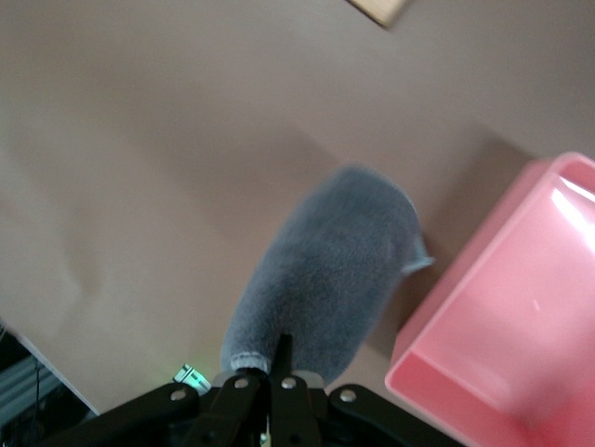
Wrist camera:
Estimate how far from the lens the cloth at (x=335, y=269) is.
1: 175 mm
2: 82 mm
1
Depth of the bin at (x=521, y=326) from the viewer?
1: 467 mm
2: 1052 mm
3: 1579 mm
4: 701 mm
1
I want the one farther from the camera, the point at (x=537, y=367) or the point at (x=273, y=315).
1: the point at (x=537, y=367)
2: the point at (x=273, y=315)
1
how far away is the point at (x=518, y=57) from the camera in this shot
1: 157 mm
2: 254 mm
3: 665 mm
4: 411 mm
4
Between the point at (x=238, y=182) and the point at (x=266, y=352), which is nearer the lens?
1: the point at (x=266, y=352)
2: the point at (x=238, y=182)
1
